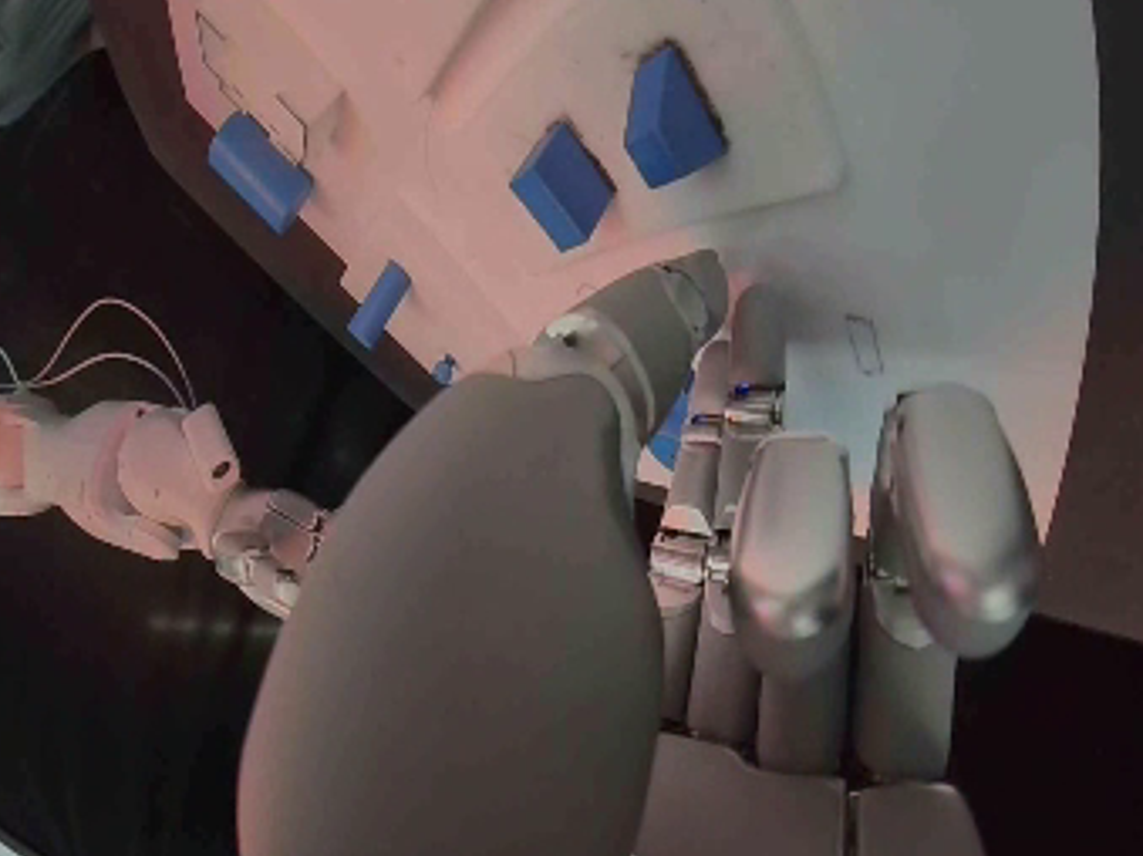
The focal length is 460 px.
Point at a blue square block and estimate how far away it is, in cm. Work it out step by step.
Position in the image: (676, 133)
Edges: (639, 70), (690, 172)
Span in the image = √((690 − 639)² + (172 − 70)²) = 114 px
Physical span ≈ 2.0 cm
Distance = focal length × physical span ÷ span in the image = 460 × 2.0 ÷ 114 = 8.1 cm
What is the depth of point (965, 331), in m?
0.089
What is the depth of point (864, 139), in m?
0.073
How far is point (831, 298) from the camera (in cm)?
10.8
